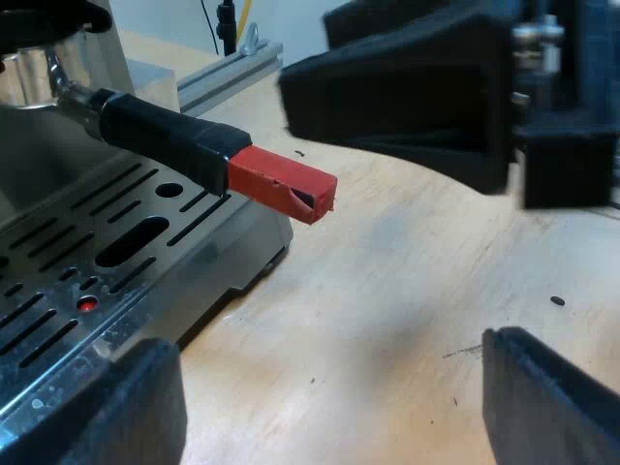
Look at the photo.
| excess range of the spot at pixel (370, 74) relative to the spot at pixel (81, 434) | 9 cm |
| excess range of the table at (407, 291) relative to the drip tray at (97, 242) | 6 cm |
| excess range of the spot at pixel (216, 200) relative to the spot at pixel (77, 47) | 11 cm |
| excess range of the spot at pixel (292, 208) relative to the spot at pixel (558, 382) | 16 cm |
